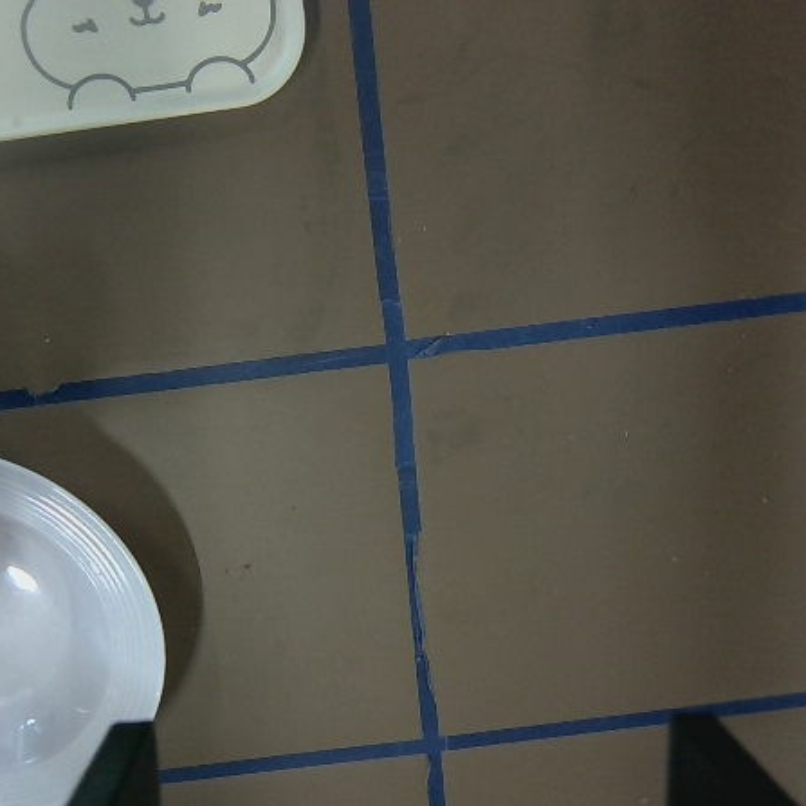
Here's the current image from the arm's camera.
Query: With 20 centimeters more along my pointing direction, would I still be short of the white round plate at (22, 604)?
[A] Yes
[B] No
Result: A
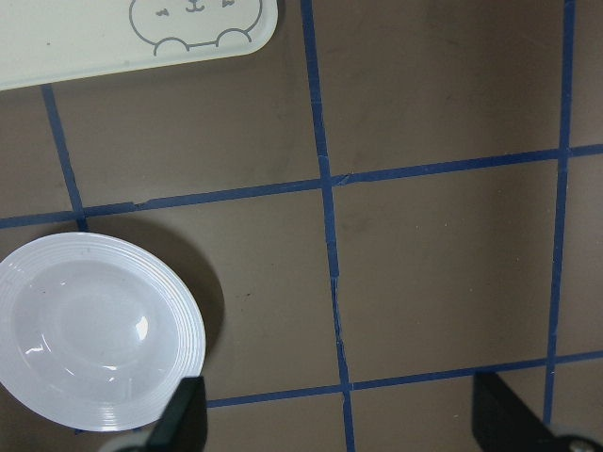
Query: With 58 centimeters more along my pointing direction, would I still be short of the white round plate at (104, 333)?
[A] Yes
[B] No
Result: B
